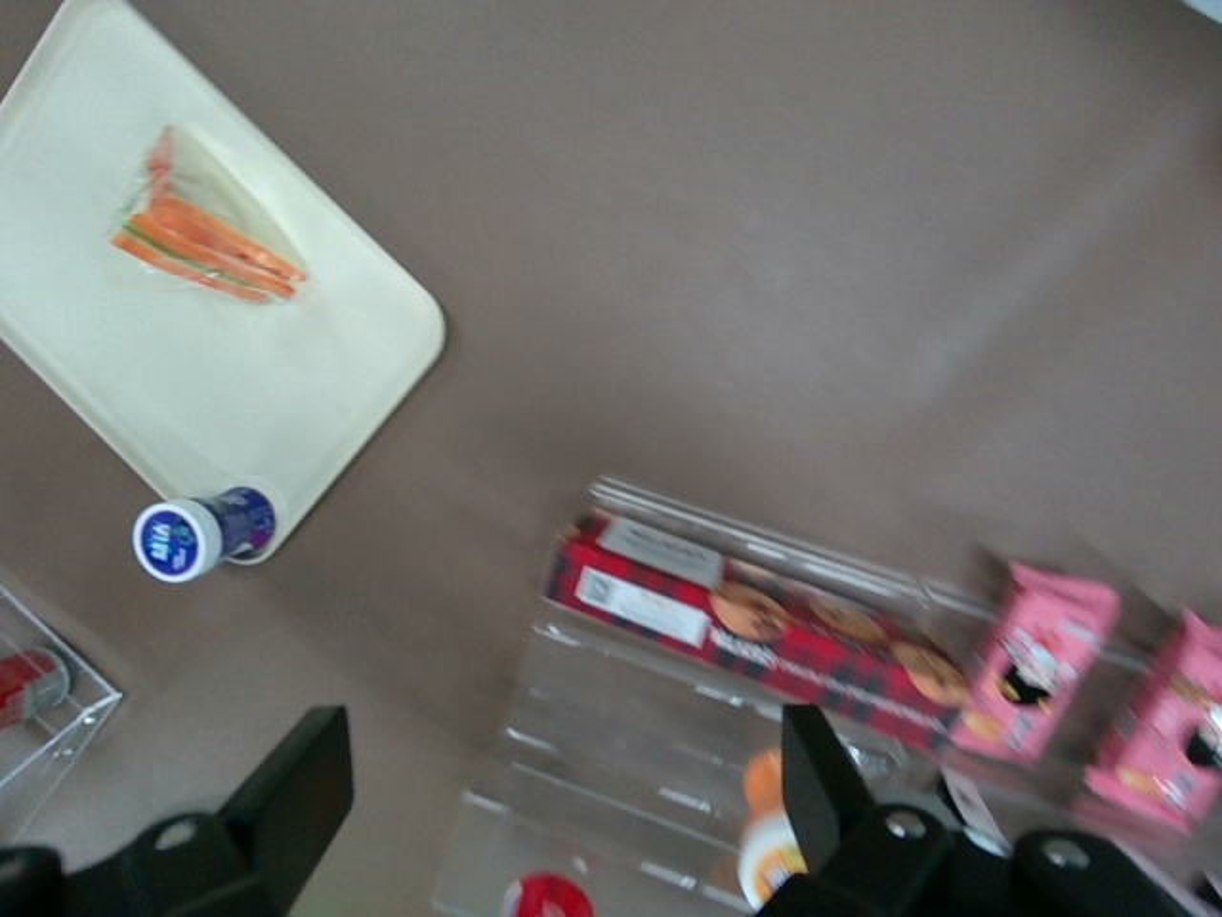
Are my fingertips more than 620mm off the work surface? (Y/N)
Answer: N
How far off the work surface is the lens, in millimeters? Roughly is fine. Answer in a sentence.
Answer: The camera is 511mm above the work surface.
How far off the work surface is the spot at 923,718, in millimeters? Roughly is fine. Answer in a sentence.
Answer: The spot at 923,718 is 114mm above the work surface.
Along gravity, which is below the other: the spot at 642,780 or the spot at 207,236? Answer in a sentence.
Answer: The one that's lower is the spot at 642,780.
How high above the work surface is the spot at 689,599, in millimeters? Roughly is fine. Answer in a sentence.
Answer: Relative to the work surface, the height of the spot at 689,599 is 114mm.
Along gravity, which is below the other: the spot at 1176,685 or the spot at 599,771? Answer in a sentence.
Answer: Of the spot at 1176,685 and the spot at 599,771, the spot at 599,771 is lower.
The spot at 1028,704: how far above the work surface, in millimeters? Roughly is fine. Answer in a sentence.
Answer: The spot at 1028,704 is 69mm above the work surface.
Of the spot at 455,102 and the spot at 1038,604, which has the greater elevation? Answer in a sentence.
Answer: The one that's higher is the spot at 1038,604.
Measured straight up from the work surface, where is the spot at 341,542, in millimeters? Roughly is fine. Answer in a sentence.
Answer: Relative to the work surface, the height of the spot at 341,542 is 0mm.
